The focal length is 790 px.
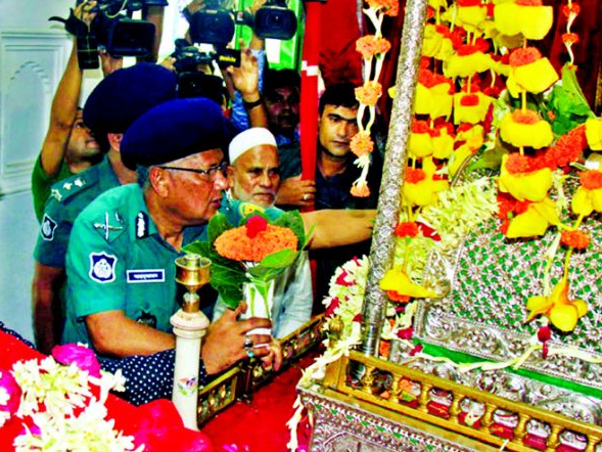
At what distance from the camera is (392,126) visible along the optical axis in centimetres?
229

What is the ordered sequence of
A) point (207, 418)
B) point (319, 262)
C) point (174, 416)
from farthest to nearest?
point (319, 262) > point (207, 418) > point (174, 416)

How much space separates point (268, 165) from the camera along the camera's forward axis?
3.58 meters

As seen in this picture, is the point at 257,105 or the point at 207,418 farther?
the point at 257,105

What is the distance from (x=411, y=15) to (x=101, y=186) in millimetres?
1395

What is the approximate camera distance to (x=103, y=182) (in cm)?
300

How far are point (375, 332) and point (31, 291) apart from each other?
1277 mm

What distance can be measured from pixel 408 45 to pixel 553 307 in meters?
0.92

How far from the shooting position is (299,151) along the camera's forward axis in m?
3.70

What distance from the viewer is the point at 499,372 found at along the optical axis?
2563 mm

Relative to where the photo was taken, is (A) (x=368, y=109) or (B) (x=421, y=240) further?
(A) (x=368, y=109)

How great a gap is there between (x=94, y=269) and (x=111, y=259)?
0.26ft

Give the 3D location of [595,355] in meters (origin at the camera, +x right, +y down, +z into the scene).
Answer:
(0.91, 0.40, 2.53)

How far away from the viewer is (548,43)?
11.3 feet

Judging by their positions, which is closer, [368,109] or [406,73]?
[406,73]

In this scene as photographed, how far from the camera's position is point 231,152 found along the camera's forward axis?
350 centimetres

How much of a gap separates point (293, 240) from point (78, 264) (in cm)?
80

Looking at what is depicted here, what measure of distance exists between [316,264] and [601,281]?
1.62m

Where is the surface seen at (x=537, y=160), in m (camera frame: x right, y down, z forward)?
(0.71, -0.20, 2.43)

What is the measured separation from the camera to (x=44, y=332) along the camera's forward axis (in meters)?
2.93

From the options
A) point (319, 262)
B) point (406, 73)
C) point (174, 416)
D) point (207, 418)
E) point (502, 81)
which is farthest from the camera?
point (319, 262)

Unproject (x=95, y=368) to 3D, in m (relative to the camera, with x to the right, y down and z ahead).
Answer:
(-0.51, 0.36, 1.95)

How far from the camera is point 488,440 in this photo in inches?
89.0
